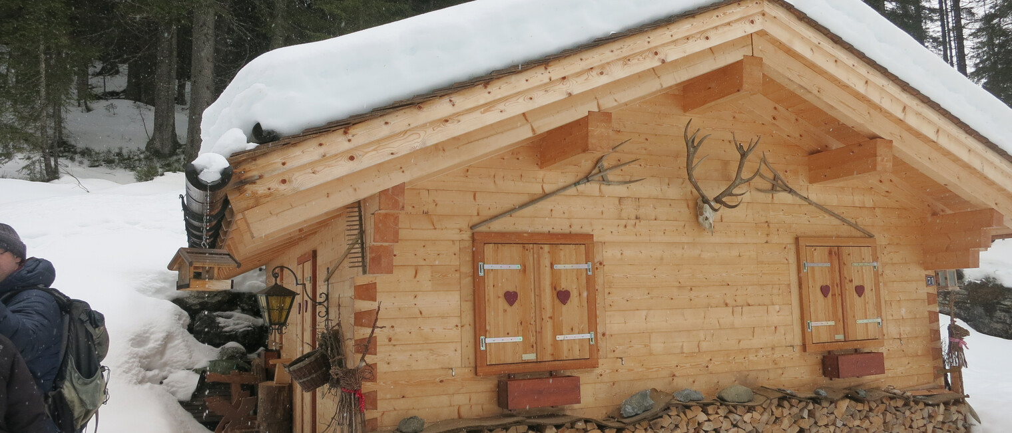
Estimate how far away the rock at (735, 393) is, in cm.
570.7
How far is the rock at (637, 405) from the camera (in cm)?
536.7
